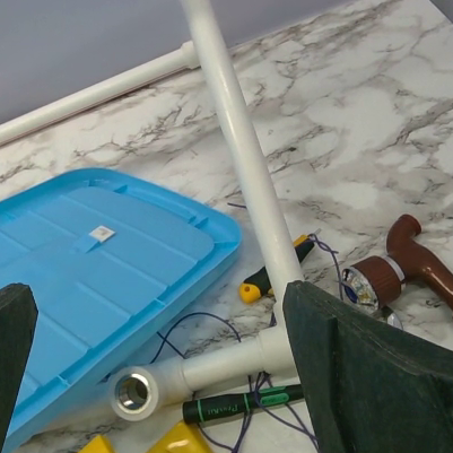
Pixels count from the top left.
Is the green pen located at <200, 410> to the right of the blue lid located at <114, 252> or to the left of it, in the image?
=> right
On screen, must the blue lid located at <114, 252> move down or up to reach the green pen located at <200, 410>?
=> down
